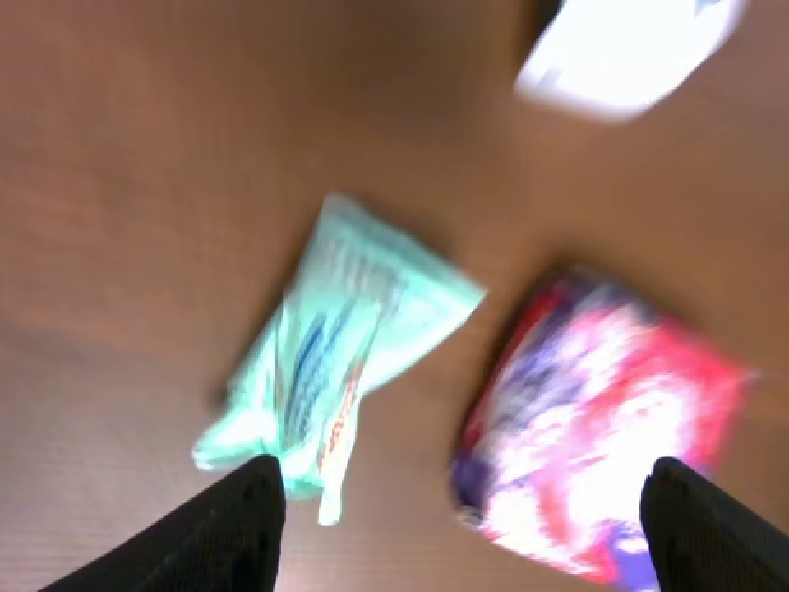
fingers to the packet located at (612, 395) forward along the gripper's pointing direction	13 cm.
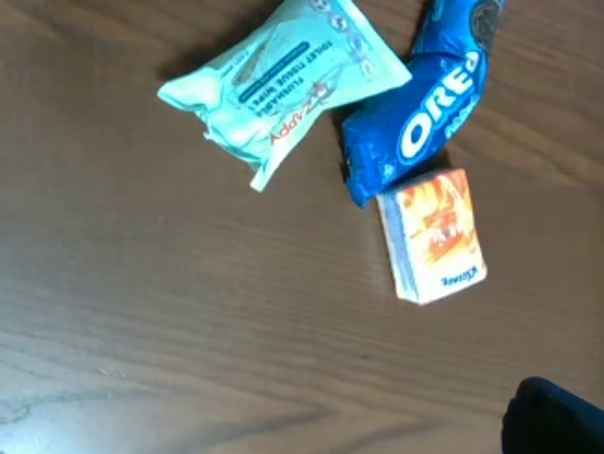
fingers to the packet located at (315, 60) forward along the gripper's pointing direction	25 cm.
